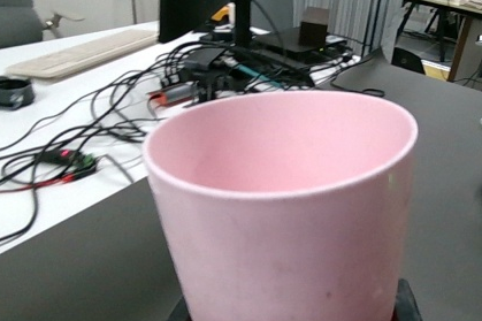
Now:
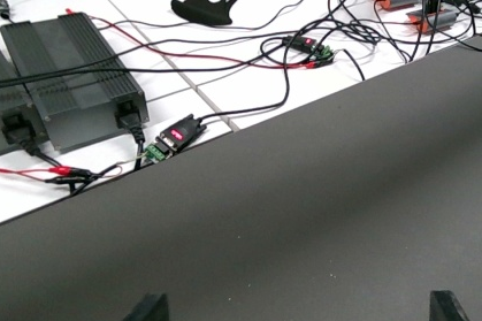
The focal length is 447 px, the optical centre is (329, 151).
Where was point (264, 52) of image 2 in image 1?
[6, 174]
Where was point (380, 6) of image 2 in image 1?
[157, 103]
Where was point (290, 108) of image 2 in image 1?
[36, 233]
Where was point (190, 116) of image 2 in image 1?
out of view
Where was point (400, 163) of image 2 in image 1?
[169, 267]
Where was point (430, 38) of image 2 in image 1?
hidden
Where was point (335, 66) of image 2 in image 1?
[99, 174]
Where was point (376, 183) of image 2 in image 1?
[138, 298]
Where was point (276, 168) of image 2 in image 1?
[3, 314]
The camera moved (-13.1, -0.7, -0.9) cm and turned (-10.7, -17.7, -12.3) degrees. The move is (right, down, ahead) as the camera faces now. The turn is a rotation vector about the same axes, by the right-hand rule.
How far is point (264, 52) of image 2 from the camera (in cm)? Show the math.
Match in image 1: (6, 174)
Lens distortion: small
Without the rotation = (6, 174) rotated by (10.7, 17.7, 12.3) degrees = (188, 46)
Shift in x = 188 - 264 = -76 px
Pixels from centre = 188 - 329 = -141 px
Depth = (focal length · move right - pixels from centre · move ahead) / shift = (447 · (-13.1) - (-141) · (-0.9)) / (-76) = (-5855.7 - 126.9) / (-76) = -5982.6 / (-76) = 78.7 cm
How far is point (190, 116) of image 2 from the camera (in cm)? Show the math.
Match in image 1: out of view, so can't triangulate
Depth by eye ≈ 60.7 cm
